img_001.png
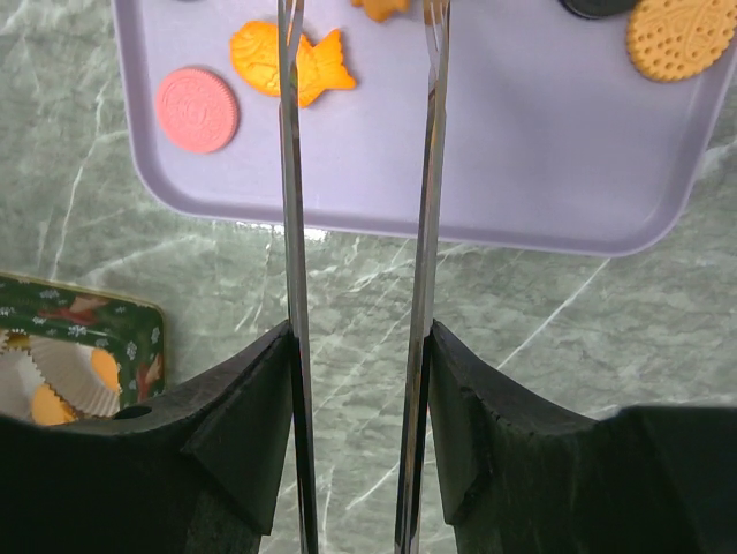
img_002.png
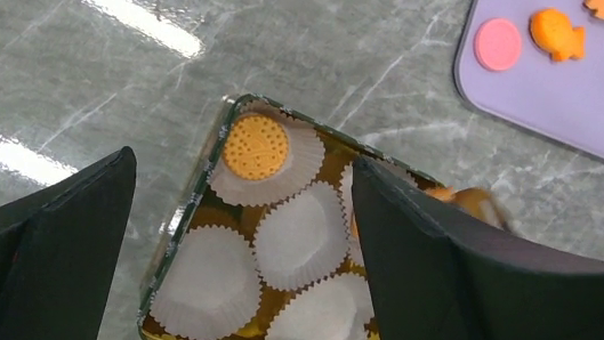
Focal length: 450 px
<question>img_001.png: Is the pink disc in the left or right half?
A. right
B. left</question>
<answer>B.</answer>
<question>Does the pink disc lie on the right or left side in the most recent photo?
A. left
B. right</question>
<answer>B.</answer>
